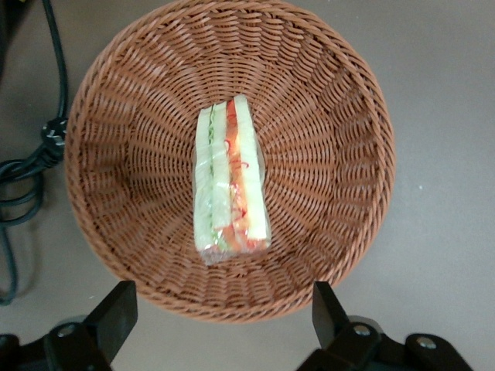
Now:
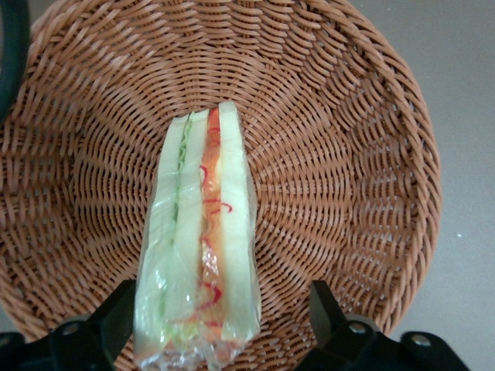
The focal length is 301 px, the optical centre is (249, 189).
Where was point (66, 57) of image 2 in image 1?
[124, 70]
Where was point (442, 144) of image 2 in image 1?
[404, 118]
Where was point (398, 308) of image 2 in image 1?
[368, 235]
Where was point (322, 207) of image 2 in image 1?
[313, 169]
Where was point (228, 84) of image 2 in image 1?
[239, 82]
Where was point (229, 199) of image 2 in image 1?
[246, 160]
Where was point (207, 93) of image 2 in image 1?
[224, 90]
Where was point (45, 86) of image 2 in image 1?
[110, 91]
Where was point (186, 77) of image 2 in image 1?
[207, 79]
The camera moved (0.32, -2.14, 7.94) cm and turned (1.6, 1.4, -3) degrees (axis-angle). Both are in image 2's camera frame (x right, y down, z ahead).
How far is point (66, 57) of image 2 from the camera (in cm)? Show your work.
Match in image 1: (124, 70)
Lens distortion: small
Without the rotation = (124, 70) rotated by (-1.6, -1.4, 3) degrees = (123, 72)
Shift in x = 123 − 66 = 57 px
Pixels from centre = 123 − 249 = -126 px
Depth = (focal length × move right − pixels from centre × move ahead) / shift = (301 × 0.32 − (-126) × 7.94) / 57 = (96.32 − (-1000.44)) / 57 = 1096.76 / 57 = 19.2 cm
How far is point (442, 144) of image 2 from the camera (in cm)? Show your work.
Match in image 1: (404, 118)
Lens distortion: small
Without the rotation = (404, 118) rotated by (-1.6, -1.4, 3) degrees = (397, 135)
Shift in x = 397 − 442 = -45 px
Pixels from centre = 397 − 249 = 148 px
Depth = (focal length × move right − pixels from centre × move ahead) / shift = (301 × 0.32 − 148 × 7.94) / (-45) = (96.32 − 1175.12) / (-45) = -1078.8 / (-45) = 24.0 cm
